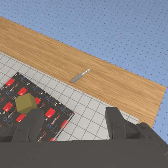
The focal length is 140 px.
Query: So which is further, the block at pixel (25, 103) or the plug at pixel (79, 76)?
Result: The plug, by depth.
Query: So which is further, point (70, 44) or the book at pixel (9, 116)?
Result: Point (70, 44), by depth.
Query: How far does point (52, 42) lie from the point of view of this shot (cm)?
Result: Its depth is about 50.0 cm.
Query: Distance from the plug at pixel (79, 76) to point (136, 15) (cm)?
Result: I'd say 157.5 cm.
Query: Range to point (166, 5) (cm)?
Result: The depth is 165.0 cm.
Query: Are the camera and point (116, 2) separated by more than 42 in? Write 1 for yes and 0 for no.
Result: 1
